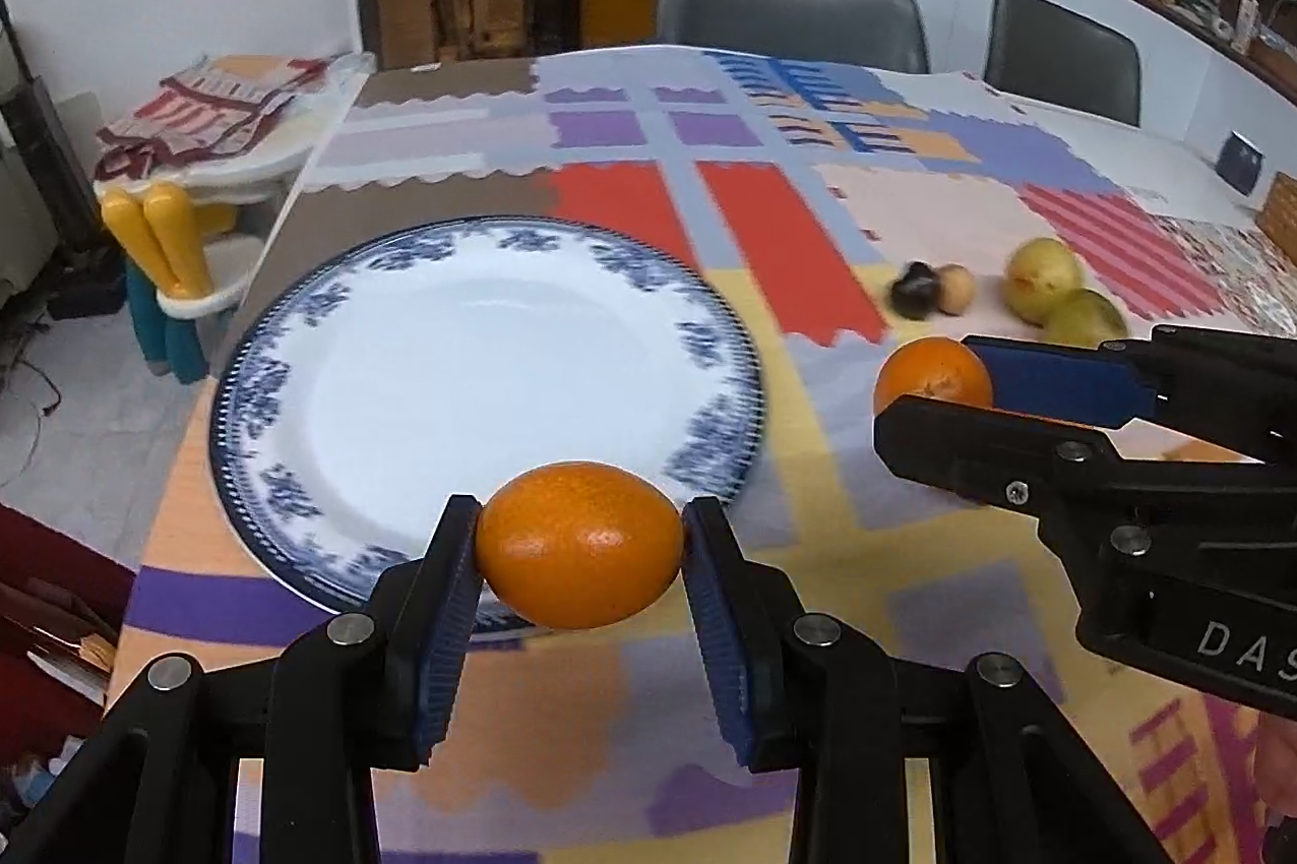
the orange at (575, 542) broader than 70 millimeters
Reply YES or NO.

NO

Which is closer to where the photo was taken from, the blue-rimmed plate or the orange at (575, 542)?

the orange

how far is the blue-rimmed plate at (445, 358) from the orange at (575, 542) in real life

169 millimeters

